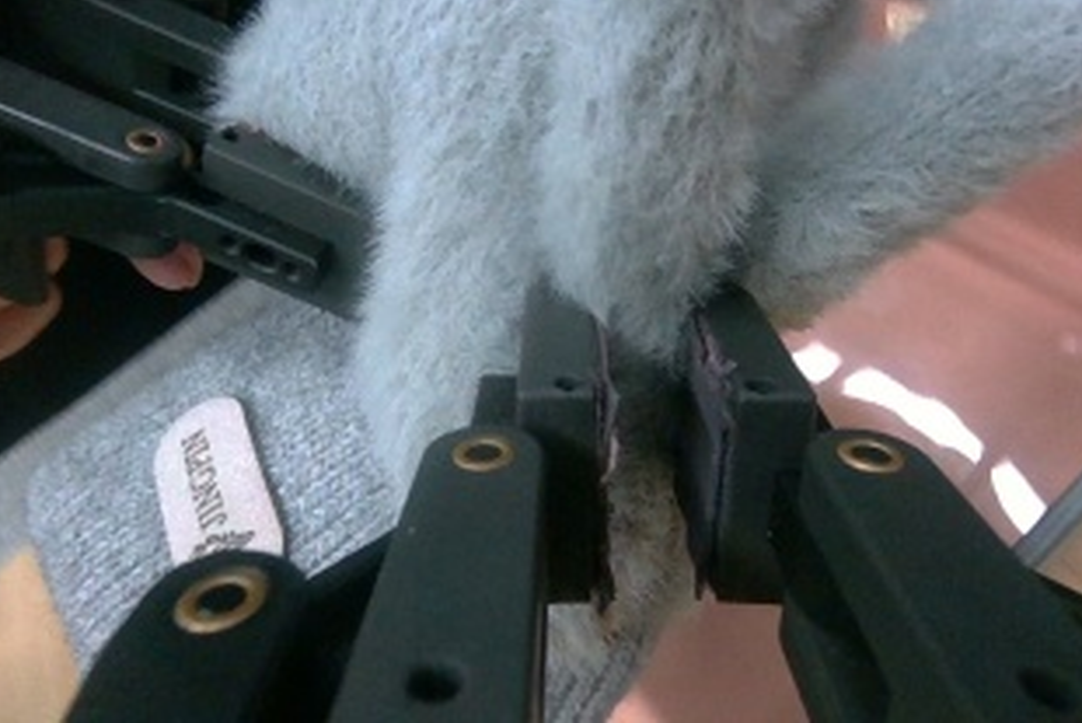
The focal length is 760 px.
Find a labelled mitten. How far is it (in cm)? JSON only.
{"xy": [1048, 33], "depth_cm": 8.9}
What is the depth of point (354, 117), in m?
0.127
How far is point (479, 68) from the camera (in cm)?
9.6
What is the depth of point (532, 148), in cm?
9.7
